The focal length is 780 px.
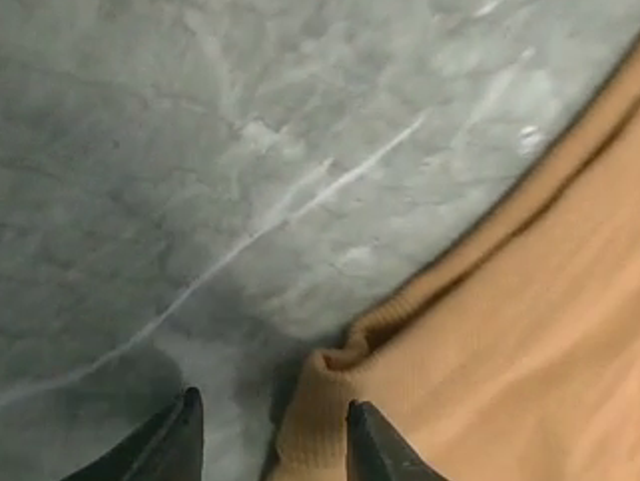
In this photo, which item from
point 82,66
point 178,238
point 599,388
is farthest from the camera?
point 599,388

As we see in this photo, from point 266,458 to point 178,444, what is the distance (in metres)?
0.057

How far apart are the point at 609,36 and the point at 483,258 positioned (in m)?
0.055

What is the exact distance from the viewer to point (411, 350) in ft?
0.578

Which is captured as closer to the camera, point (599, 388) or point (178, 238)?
point (178, 238)

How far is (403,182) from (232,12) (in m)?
0.052

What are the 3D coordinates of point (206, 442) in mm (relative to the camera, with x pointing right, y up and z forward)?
(-23, -42, 158)

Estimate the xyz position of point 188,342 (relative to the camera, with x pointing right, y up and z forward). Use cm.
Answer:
(-2.4, -1.9, 14.4)

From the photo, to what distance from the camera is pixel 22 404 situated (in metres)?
0.129

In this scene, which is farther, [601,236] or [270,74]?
[601,236]

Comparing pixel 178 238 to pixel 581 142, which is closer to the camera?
pixel 178 238

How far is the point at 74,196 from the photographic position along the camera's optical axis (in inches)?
4.68

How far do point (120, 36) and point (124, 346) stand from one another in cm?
5.3

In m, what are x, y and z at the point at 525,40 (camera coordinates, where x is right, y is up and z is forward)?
(0.041, 0.039, 0.161)

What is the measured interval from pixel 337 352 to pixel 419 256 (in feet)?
0.090

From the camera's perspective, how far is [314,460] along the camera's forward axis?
0.173m

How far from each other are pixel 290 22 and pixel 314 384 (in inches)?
2.94

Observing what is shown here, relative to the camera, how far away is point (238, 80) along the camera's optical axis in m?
0.127

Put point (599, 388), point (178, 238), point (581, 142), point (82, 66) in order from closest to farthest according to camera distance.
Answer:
point (82, 66)
point (178, 238)
point (581, 142)
point (599, 388)

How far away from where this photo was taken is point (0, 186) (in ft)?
0.367

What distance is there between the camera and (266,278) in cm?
14.8

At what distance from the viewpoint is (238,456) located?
16.5 centimetres

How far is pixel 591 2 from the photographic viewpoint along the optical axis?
16.7cm
